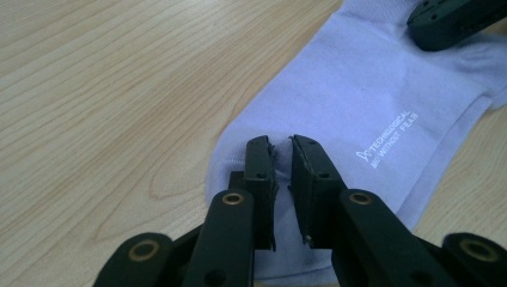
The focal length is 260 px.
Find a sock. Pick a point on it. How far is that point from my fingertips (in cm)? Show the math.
Where the fingertips would meet: at (275, 160), depth ≈ 11.4 cm
Sock: at (377, 97), depth ≈ 12.6 cm
Forward = object depth - fingertip depth = 12.6 - 11.4 = 1.2 cm
Right of the fingertips ≈ 5.0 cm
Down from the fingertips ≈ -3.0 cm
Distance = √(forward² + right² + down²) = √(1.2² + 5.0² + (-3.0)²) = 6.0 cm
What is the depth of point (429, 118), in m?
0.118
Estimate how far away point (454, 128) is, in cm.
11.7
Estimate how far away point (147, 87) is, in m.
0.141
